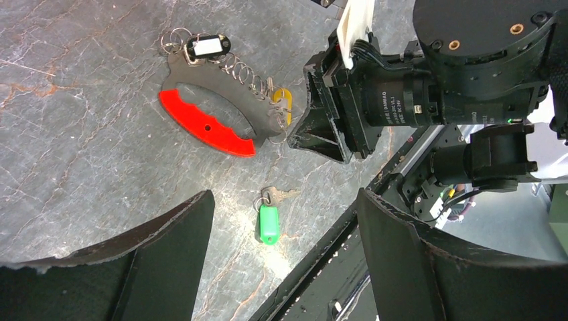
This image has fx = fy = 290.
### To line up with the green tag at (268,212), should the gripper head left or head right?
left

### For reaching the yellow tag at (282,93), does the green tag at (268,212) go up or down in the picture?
up

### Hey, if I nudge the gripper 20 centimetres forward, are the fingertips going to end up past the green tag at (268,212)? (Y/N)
Y

